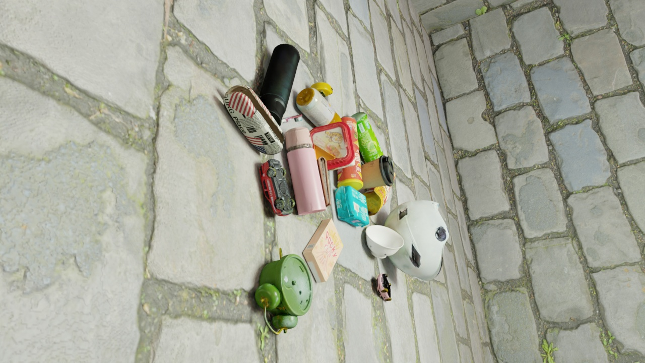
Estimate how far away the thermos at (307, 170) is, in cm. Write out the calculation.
Edge pixels: (296, 127), (312, 213)
True size across the view ≈ 20.3 cm
Size in pixels = √((312 − 296)² + (213 − 127)²) = 87 px
Focal length ≈ 460 px
Distance = focal length × true size / size in pixels = 460 × 20.3 / 87 = 107.3 cm
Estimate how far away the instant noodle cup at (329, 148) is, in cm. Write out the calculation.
Edge pixels: (328, 124), (340, 168)
True size across the view ≈ 12.0 cm
Size in pixels = √((340 − 328)² + (168 − 124)²) = 46 px
Distance = focal length × true size / size in pixels = 460 × 12.0 / 46 = 120.0 cm
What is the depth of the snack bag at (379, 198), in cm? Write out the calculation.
Edge pixels: (375, 187), (375, 214)
True size across the view ≈ 8.7 cm
Size in pixels = 214 − 187 = 27 px
Distance = focal length × true size / size in pixels = 460 × 8.7 / 27 = 148.2 cm
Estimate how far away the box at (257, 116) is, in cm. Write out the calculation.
Edge pixels: (231, 87), (278, 153)
True size across the view ≈ 16.1 cm
Size in pixels = √((278 − 231)² + (153 − 87)²) = 81 px
Distance = focal length × true size / size in pixels = 460 × 16.1 / 81 = 91.4 cm
